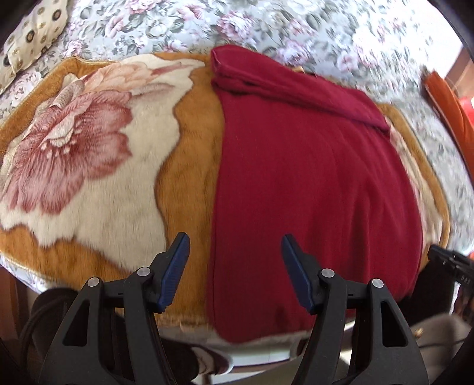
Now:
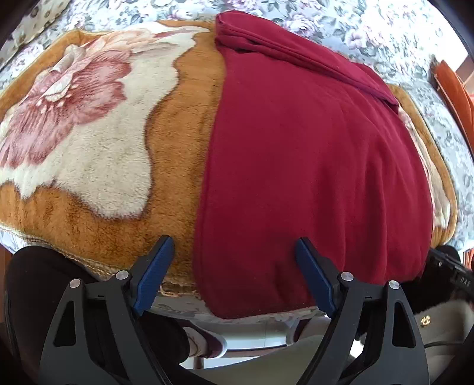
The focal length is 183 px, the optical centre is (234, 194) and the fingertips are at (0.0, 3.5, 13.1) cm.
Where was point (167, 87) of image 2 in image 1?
[170, 143]
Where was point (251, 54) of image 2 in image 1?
[247, 97]
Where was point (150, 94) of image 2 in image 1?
[154, 150]
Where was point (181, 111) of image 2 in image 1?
[185, 170]
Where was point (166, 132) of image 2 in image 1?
[174, 194]
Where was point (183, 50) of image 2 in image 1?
[181, 94]
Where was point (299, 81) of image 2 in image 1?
[293, 126]
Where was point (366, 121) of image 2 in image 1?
[356, 160]
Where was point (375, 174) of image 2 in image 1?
[361, 216]
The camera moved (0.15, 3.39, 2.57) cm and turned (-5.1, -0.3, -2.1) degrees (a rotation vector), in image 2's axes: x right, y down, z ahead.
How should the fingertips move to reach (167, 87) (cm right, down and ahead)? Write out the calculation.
Match in image 1: (170, 143)
Lens distortion: too large to triangulate
Depth by eye ≈ 15.5 cm
Right of the camera ≈ -6.8 cm
Down from the camera ≈ -10.9 cm
From the fingertips = (right, down, depth) - fingertips = (-6.8, -10.9, 15.5) - (0.0, 3.5, 13.1) = (-6.8, -14.4, 2.4) cm
Between the fingers? no
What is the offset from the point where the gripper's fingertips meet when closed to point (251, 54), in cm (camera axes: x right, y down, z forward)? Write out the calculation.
Match in image 1: (247, 97)
Lens distortion: too large to triangulate
Depth by eye ≈ 18.8 cm
Right of the camera ≈ 2.1 cm
Down from the camera ≈ -18.3 cm
From the fingertips = (right, down, depth) - fingertips = (2.1, -18.3, 18.8) - (0.0, 3.5, 13.1) = (2.1, -21.8, 5.7) cm
Between the fingers? no
